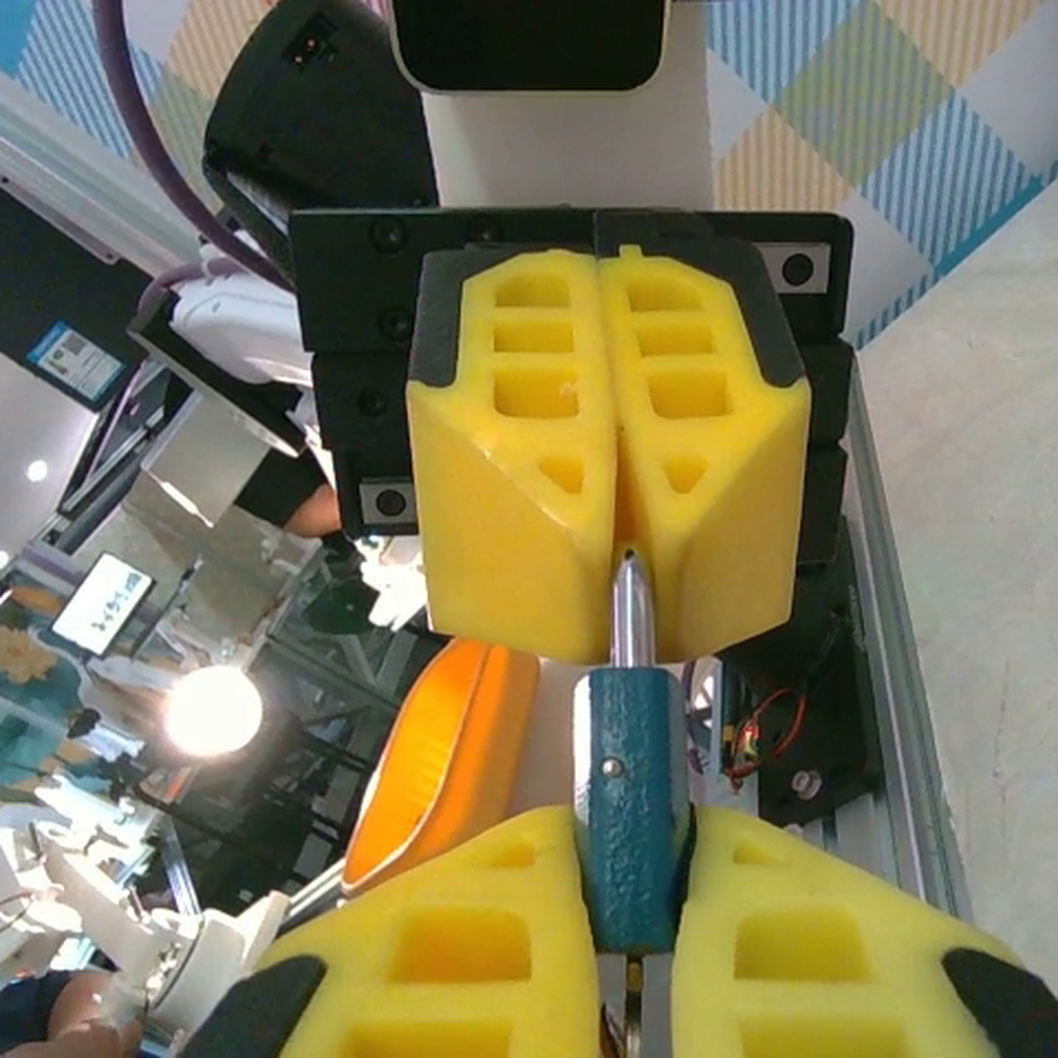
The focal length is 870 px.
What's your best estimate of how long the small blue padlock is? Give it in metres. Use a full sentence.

The estimated length of the small blue padlock is 0.036m.

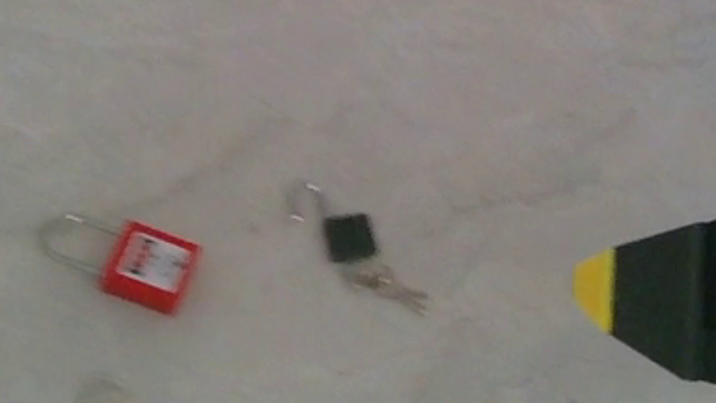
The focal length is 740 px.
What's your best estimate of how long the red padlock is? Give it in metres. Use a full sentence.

The estimated length of the red padlock is 0.091m.

